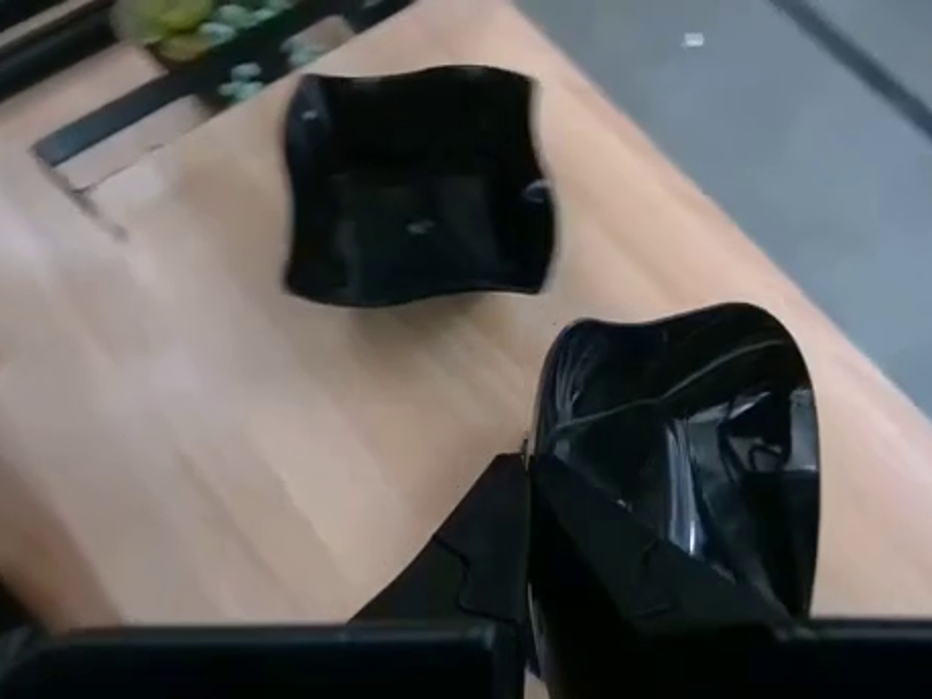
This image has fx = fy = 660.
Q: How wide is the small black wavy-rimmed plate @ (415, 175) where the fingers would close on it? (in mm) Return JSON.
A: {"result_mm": 83}
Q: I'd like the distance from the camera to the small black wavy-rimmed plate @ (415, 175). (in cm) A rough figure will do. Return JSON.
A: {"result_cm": 23}
